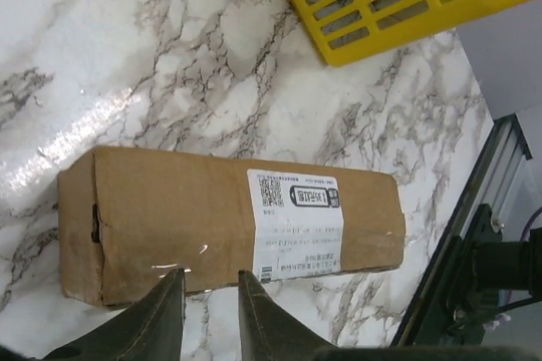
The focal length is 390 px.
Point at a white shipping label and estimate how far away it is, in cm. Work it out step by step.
Pixel: (297, 207)
Edges: (294, 174), (299, 276)
Apparent size = sqrt((299 - 294)^2 + (276 - 174)^2) = 102 px
True size ≈ 6.2 cm
Depth = focal length * true size / apparent size = 390 * 6.2 / 102 = 23.7 cm
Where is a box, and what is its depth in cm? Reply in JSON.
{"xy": [146, 214], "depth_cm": 17.8}
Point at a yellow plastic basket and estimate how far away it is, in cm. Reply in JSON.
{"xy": [355, 21], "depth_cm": 32.7}
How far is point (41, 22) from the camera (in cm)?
23.2
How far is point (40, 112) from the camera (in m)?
0.227
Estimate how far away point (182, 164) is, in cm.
19.1
